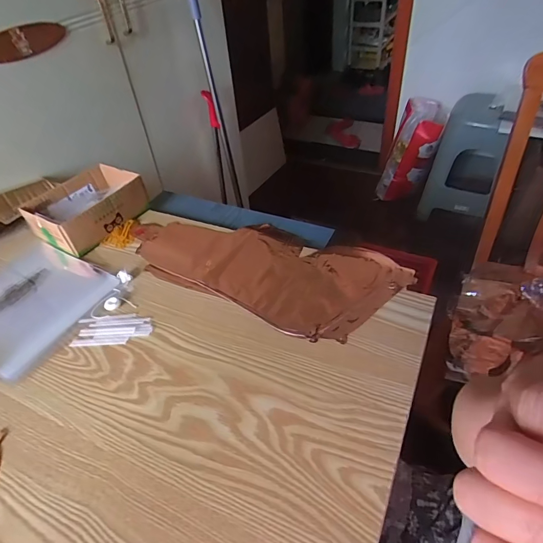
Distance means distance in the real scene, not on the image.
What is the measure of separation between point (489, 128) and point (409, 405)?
1859 millimetres

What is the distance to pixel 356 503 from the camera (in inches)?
14.66

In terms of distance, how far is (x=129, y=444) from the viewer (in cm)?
43.3

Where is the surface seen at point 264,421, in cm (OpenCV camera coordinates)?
(-0.8, 17.1, 44.1)

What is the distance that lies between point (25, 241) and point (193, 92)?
713mm

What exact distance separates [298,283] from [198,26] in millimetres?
939

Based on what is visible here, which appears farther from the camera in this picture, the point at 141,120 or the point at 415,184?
the point at 415,184

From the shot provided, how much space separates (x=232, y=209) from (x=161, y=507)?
0.558m

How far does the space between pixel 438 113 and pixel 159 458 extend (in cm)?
233.4

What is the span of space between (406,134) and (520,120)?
1.458 metres

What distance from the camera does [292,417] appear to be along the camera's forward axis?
1.449 ft

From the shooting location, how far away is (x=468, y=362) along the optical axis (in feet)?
2.778

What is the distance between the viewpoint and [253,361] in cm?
50.3

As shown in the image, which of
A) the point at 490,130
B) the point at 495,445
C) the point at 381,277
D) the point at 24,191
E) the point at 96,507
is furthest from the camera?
the point at 490,130

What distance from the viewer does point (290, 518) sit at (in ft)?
1.208

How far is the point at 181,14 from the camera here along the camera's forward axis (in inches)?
41.81

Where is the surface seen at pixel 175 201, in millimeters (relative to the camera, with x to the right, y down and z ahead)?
(-207, -151, 827)

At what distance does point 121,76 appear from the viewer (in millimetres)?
1028

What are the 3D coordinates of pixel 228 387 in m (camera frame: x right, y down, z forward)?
(-0.053, 0.144, 0.477)

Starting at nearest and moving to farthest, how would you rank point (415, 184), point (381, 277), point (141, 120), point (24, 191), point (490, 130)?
point (381, 277)
point (24, 191)
point (141, 120)
point (490, 130)
point (415, 184)

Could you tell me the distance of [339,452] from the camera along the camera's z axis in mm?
408

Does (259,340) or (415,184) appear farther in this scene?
(415,184)

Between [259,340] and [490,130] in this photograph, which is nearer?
[259,340]
